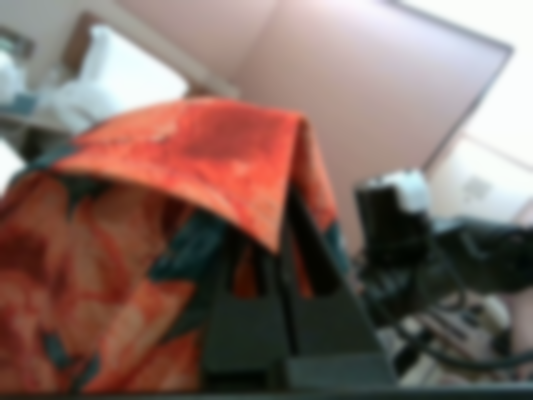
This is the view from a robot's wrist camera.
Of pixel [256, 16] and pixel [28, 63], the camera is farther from pixel [256, 16].
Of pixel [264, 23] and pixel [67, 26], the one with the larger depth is pixel [264, 23].
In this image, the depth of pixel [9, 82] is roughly 1.04 m.
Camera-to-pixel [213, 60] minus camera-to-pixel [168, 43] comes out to 0.30 m.
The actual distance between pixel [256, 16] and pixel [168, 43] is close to 0.65 m.
